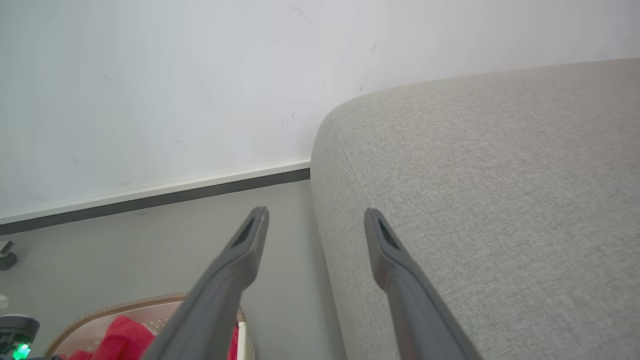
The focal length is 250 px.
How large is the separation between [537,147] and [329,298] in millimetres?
422

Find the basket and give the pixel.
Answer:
(125, 302)

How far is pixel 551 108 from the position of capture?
247 mm

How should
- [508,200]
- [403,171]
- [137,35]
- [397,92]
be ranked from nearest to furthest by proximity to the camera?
1. [508,200]
2. [403,171]
3. [397,92]
4. [137,35]

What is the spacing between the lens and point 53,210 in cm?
67.1

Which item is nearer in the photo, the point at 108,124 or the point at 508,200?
the point at 508,200

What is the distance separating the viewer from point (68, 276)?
58.3 centimetres

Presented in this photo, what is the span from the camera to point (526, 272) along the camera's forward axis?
14.7 cm

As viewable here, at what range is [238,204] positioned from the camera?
0.725 m

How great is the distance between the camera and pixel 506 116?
25.0cm

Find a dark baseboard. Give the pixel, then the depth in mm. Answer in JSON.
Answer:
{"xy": [150, 200], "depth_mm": 722}

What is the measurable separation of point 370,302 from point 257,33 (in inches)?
21.29

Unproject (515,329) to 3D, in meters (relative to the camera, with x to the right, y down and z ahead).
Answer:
(0.110, 0.074, 0.132)

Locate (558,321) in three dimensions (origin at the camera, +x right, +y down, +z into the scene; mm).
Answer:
(132, 68, 127)

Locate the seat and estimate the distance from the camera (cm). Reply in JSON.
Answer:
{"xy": [500, 200], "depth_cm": 18.4}

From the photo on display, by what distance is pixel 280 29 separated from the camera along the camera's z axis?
49.4cm

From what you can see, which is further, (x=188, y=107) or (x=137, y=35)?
(x=188, y=107)

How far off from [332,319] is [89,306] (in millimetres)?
543

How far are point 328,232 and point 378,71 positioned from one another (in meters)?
0.467

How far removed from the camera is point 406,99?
0.325m
